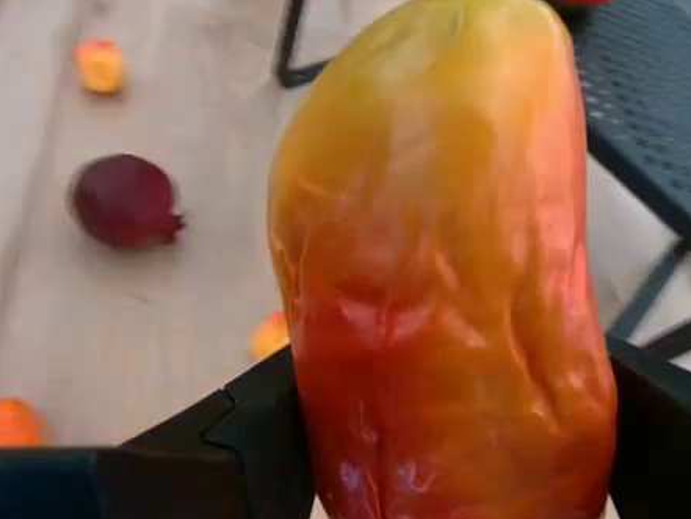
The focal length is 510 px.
pixel (x=572, y=132) camera distance = 6.9 cm
the long red-orange-yellow fruit at (x=437, y=272) observed depth = 6.5 cm
distance from the long red-orange-yellow fruit at (x=437, y=272) to pixel (x=351, y=306) = 1.3 cm
distance from pixel (x=337, y=502) to pixel (x=383, y=367) = 2.6 cm
